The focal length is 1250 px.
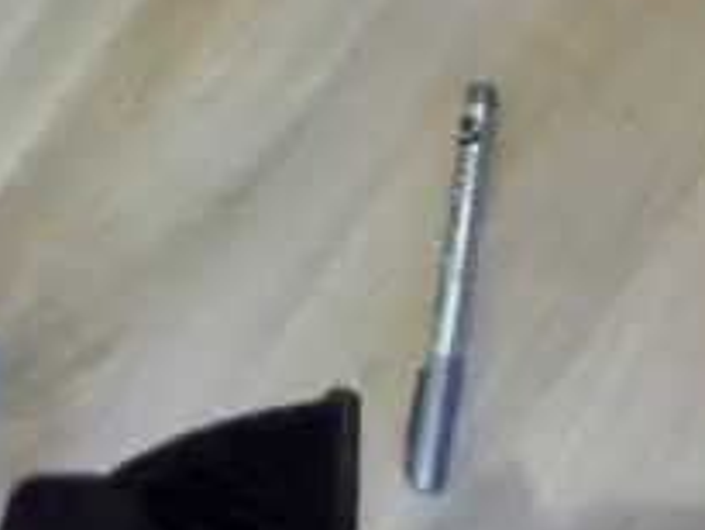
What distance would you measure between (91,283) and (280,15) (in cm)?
12.5

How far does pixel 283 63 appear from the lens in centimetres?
47.7

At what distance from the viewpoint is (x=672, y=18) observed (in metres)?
0.434

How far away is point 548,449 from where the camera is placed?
402 millimetres

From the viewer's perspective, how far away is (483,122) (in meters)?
0.435

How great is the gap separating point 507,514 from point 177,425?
124mm

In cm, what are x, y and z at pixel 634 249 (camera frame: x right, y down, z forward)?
(9.3, -0.5, 41.4)

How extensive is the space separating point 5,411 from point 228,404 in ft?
0.301

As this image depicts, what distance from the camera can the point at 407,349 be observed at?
0.428 m

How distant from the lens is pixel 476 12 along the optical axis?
0.458 meters

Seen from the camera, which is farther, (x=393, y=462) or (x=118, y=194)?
(x=118, y=194)

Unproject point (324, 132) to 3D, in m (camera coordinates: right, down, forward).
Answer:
(-0.010, -0.048, 0.463)

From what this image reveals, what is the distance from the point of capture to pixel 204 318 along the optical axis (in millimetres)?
455

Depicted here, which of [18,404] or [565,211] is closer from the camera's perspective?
[565,211]

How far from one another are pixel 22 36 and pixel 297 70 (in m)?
0.126

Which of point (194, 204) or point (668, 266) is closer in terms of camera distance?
point (668, 266)

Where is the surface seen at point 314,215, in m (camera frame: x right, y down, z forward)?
(-0.014, -0.018, 0.454)

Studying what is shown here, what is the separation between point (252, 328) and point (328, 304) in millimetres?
29

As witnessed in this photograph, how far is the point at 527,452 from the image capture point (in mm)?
404

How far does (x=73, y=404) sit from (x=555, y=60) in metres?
0.214

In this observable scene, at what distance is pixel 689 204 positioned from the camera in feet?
1.353
